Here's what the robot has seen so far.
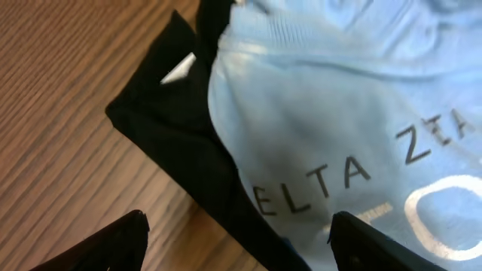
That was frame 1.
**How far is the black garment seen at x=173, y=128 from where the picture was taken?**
5.7 inches

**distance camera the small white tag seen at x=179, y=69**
5.9 inches

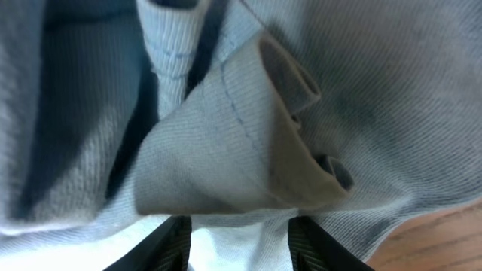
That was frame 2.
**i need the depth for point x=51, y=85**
2.1 inches

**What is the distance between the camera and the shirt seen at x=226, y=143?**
2.4 inches

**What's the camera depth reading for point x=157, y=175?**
2.8 inches

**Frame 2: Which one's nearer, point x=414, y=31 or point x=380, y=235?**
point x=414, y=31

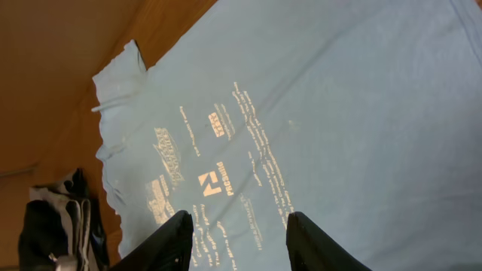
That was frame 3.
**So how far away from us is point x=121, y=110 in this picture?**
22.1 inches

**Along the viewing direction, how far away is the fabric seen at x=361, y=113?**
10.9 inches

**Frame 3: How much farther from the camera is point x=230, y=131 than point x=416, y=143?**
5.4 inches

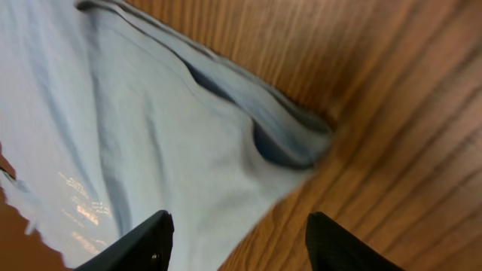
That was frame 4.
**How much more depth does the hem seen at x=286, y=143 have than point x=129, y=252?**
2.6 inches

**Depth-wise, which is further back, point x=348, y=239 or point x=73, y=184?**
point x=73, y=184

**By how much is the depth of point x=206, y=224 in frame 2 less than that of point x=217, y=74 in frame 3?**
11.6 inches

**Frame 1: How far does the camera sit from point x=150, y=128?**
5.8 inches

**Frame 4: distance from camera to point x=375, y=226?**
5.0 inches

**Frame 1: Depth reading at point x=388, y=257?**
2.4 inches

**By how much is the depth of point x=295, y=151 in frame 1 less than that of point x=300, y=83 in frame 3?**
7.8 inches

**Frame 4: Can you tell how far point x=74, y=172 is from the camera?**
11.4 inches

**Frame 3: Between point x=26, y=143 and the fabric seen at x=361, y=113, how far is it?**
36.4 inches

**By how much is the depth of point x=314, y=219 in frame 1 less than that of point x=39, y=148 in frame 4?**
7.6 inches

